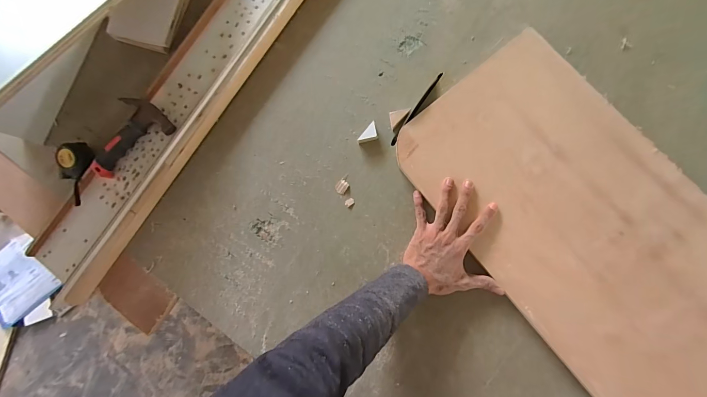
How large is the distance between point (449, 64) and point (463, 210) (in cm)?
27.0

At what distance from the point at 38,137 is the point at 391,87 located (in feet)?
2.24

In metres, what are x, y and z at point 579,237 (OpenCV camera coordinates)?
(0.355, 0.061, 0.500)

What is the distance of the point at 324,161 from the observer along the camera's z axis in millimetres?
577

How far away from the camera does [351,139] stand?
57.5cm

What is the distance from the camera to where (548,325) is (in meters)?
0.49

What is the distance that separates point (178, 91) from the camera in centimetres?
59.6

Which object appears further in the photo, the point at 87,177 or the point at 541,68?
the point at 87,177

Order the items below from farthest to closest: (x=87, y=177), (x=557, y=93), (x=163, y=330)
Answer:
(x=163, y=330)
(x=87, y=177)
(x=557, y=93)

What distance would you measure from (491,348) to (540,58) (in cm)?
48.1

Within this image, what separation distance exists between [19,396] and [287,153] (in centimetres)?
174.9

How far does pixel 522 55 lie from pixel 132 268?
780 millimetres

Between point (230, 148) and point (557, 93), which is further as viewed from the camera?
point (230, 148)

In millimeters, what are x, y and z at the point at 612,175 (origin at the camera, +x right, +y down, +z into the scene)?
(409, -37, 503)

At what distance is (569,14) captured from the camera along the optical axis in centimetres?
56.2

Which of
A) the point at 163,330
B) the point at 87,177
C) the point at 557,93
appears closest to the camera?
the point at 557,93

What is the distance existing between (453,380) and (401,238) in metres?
0.24

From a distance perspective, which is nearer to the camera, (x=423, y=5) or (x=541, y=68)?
(x=541, y=68)

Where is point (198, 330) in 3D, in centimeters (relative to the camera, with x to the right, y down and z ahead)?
(-64.1, 54.7, 132.0)

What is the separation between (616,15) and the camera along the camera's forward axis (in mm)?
555

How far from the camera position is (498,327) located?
510 mm

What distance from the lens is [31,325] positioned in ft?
4.60

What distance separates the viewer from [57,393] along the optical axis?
54.55 inches
